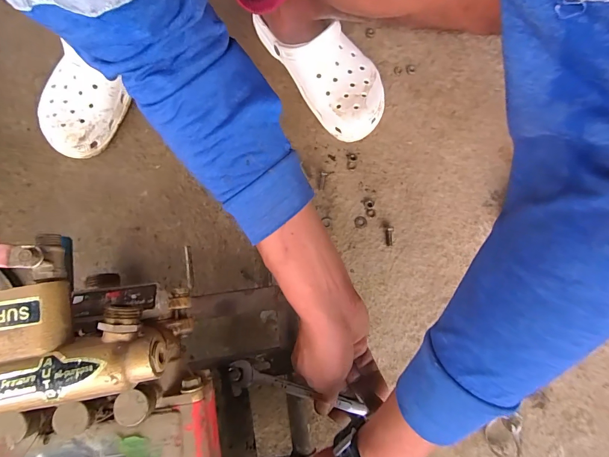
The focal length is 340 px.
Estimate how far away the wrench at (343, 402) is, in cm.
37.6
